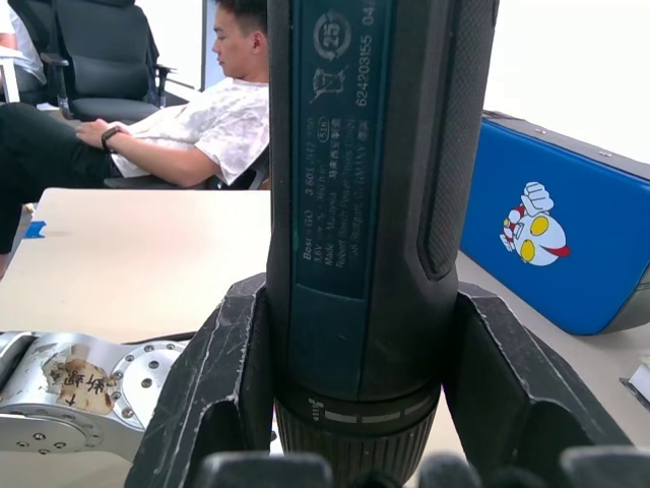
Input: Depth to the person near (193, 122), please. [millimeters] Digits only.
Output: 1165
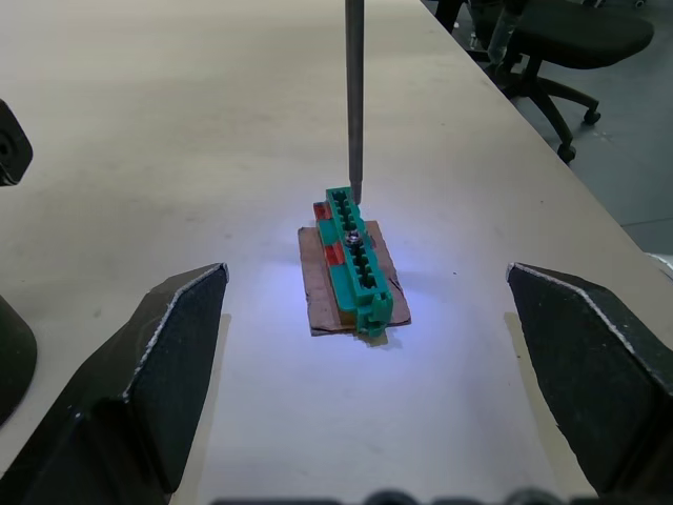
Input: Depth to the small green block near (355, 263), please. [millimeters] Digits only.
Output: 116
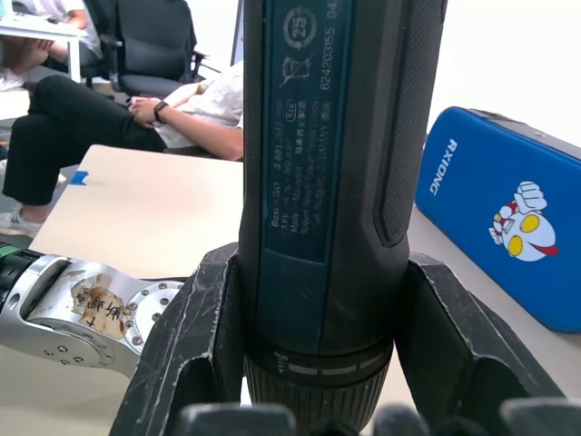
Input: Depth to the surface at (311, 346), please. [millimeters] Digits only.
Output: 71
